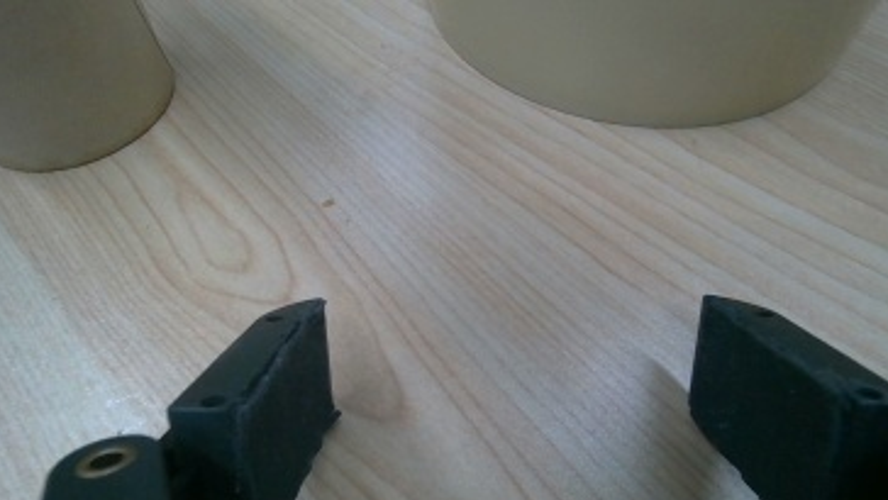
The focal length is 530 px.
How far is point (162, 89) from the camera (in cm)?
14.4
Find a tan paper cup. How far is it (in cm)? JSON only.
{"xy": [628, 62], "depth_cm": 12.7}
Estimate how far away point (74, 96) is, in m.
0.123
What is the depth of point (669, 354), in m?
0.110
